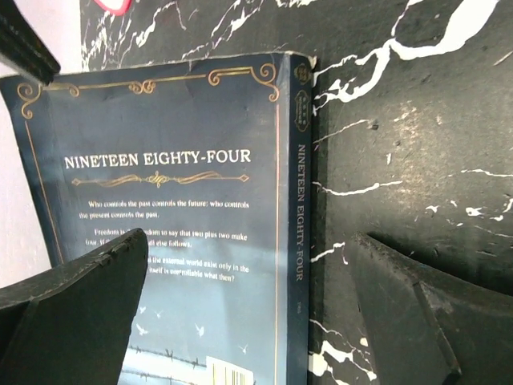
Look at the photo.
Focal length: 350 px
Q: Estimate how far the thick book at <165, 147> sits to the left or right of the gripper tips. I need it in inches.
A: 1.6 inches left.
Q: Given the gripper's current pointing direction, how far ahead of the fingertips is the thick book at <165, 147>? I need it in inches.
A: 1.8 inches.
